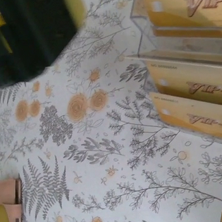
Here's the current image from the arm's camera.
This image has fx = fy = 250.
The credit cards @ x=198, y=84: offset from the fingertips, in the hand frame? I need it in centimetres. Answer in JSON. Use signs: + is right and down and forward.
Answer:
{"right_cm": 7.0, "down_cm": -1.4, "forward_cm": 12.3}
